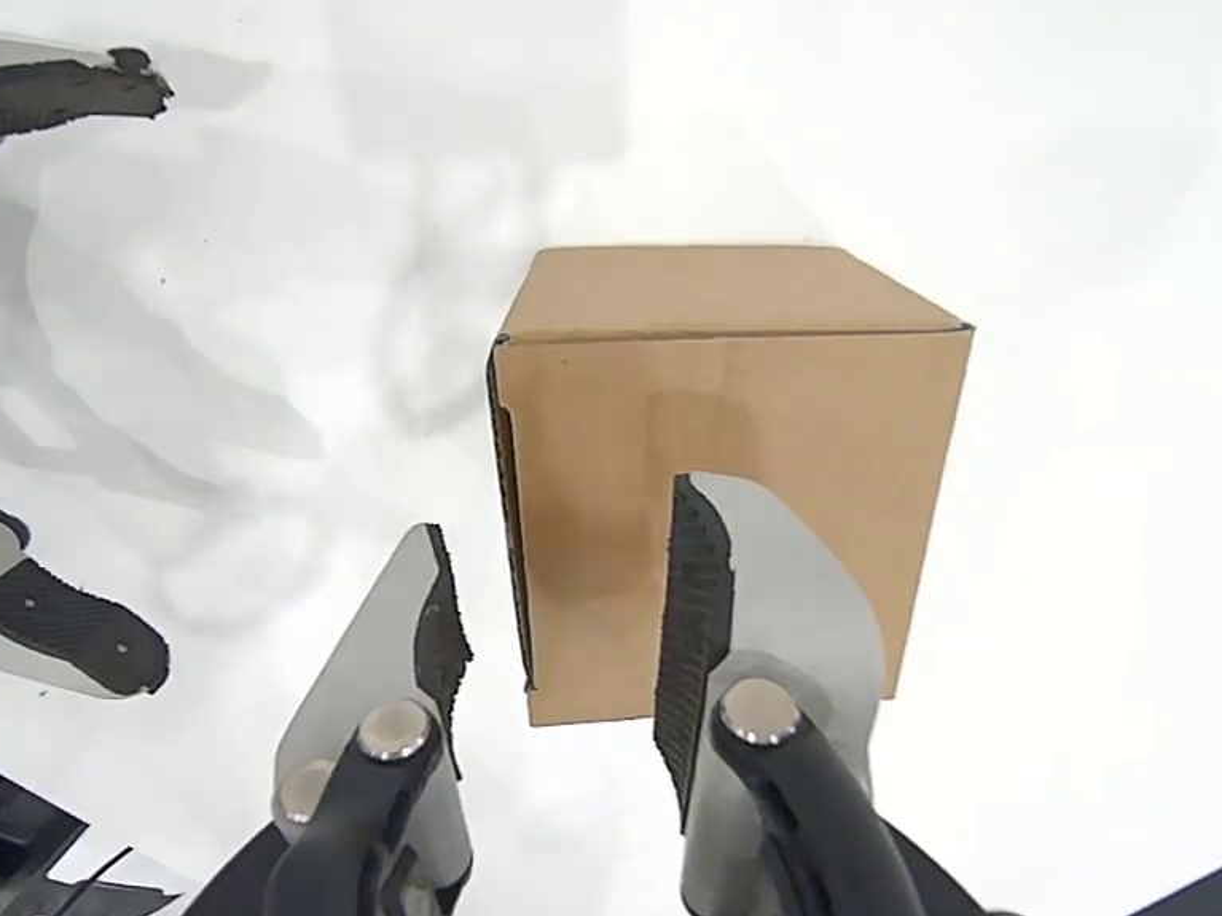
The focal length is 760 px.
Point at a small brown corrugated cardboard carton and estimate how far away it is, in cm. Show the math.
Pixel: (794, 371)
Opposite edges: (503, 491), (945, 454)
Apparent size = sqrt((945 - 503)**2 + (491 - 454)**2) = 444 px
Actual size ~ 8.0 cm
Depth = focal length * actual size / apparent size = 760 * 8.0 / 444 = 13.7 cm
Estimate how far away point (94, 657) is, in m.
0.17
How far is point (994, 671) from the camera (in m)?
0.27
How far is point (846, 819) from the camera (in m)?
0.07
